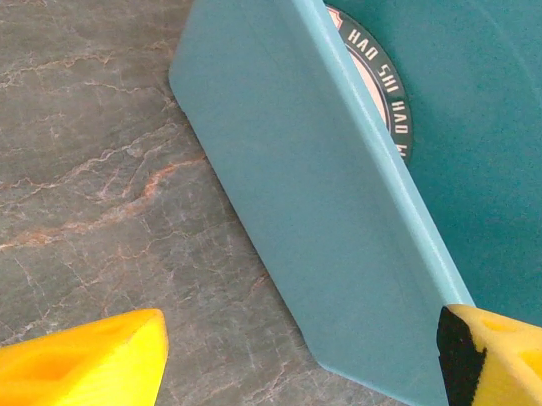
Q: Figure out whether the teal rectangular plastic bin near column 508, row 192 lies left or right of the hand.
A: Right.
Q: How far forward is the teal rectangular plastic bin, measured from the fingertips along where the gripper points (inches)?
A: Roughly 8.9 inches.
